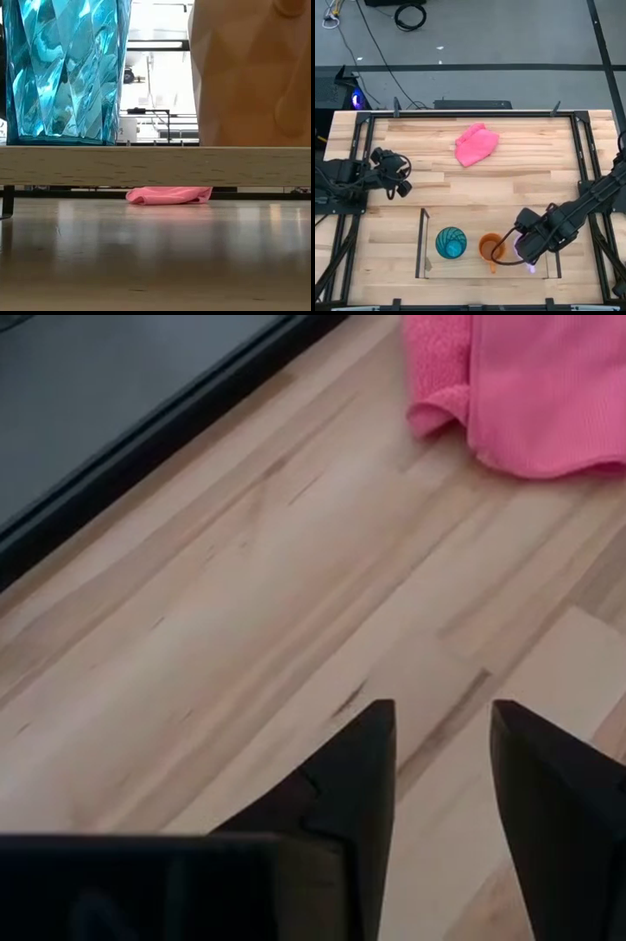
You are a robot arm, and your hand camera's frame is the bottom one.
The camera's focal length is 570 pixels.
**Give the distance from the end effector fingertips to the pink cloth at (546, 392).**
That's about 0.26 metres.

